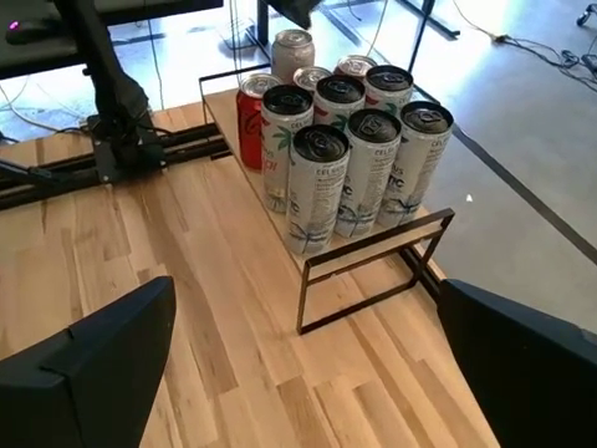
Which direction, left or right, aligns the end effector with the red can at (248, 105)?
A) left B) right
A)
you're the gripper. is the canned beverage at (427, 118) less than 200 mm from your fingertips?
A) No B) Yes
A)
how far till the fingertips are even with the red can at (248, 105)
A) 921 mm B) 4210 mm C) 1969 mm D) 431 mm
D)
